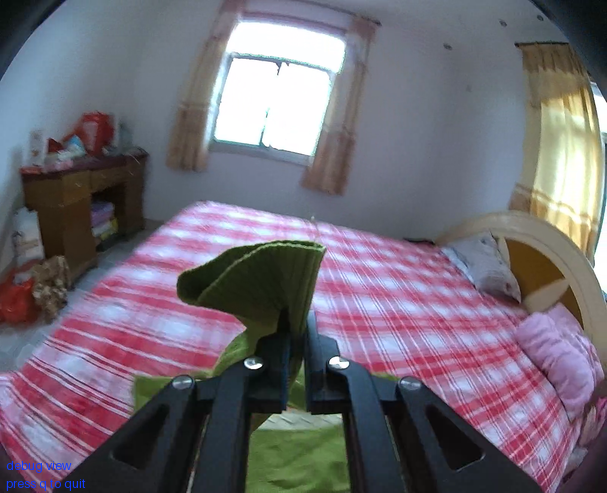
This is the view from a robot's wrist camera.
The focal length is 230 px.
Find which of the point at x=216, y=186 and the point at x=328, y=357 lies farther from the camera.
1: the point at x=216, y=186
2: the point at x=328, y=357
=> 1: the point at x=216, y=186
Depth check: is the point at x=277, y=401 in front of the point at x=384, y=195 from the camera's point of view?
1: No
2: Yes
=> 2: Yes
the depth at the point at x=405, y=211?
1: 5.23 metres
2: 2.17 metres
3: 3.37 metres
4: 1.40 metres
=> 2: 2.17 metres
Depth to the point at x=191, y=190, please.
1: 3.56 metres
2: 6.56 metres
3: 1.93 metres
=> 3: 1.93 metres
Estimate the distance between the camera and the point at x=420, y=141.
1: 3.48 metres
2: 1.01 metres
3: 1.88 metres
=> 3: 1.88 metres
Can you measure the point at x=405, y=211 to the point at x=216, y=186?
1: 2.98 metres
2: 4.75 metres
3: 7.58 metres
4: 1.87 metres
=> 4: 1.87 metres
